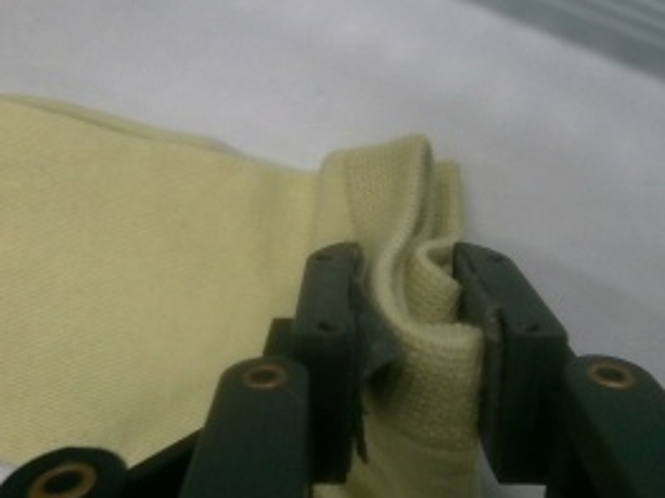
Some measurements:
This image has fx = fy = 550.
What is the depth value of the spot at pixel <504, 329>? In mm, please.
Around 74 millimeters.
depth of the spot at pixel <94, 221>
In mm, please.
Around 132 millimeters.
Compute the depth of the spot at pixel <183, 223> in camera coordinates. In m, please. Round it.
Around 0.13 meters.
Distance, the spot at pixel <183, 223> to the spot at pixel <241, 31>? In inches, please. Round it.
Around 2 inches.
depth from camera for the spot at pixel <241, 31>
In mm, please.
Around 149 millimeters.
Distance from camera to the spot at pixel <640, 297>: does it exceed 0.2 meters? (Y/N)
N.
